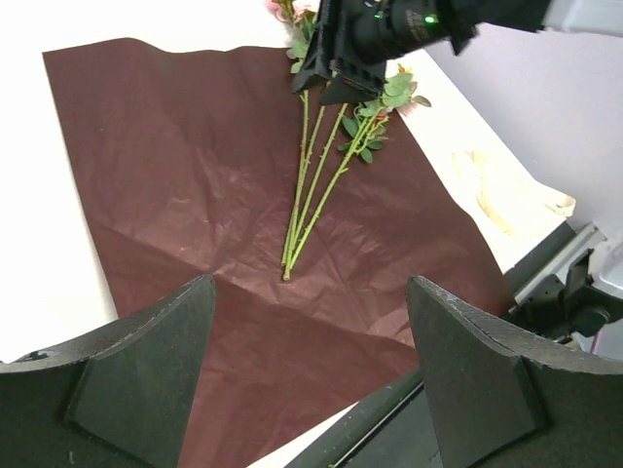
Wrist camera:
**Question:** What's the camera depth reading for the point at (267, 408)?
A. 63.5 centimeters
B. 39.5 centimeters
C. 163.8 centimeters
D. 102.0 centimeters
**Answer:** B

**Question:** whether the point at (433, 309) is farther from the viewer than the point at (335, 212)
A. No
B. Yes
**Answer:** A

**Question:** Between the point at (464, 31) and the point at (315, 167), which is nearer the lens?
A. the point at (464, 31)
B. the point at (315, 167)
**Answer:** A

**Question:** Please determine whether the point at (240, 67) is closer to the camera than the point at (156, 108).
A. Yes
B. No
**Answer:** B

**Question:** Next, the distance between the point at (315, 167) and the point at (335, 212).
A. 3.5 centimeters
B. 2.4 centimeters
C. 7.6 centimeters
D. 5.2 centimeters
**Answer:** C

